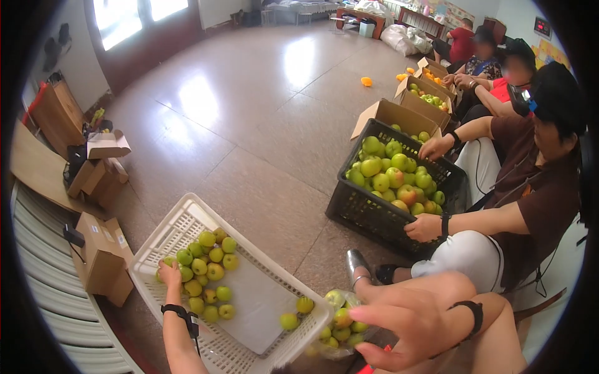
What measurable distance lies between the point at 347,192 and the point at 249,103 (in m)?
0.977

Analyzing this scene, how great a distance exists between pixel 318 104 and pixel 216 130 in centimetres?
66.0

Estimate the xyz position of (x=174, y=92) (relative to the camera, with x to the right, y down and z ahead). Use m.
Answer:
(-1.228, -0.851, 1.405)

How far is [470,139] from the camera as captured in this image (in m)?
0.482

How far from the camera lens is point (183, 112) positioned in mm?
1191

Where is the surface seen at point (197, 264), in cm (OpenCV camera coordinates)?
(-35.8, 28.7, 54.1)

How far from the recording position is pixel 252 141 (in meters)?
0.989

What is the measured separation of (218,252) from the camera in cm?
61.3

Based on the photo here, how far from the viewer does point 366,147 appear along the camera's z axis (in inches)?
26.52

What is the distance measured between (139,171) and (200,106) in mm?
656

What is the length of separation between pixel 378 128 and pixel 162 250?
0.909 m

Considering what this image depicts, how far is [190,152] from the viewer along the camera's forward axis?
950 mm

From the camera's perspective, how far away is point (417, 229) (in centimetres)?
45.6

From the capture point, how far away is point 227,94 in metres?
1.303

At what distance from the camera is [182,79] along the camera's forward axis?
1.580 m

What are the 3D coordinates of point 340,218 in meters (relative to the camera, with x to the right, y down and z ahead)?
(0.154, 0.151, 0.739)

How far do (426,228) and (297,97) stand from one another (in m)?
1.114

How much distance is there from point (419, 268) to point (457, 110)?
50.37 inches
